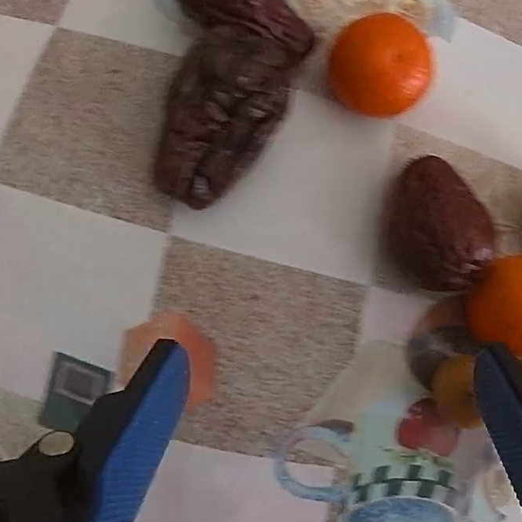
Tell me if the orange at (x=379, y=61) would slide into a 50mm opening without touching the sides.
Yes
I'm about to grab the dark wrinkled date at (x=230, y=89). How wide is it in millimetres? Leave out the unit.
31
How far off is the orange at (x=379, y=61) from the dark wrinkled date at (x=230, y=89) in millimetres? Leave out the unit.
47
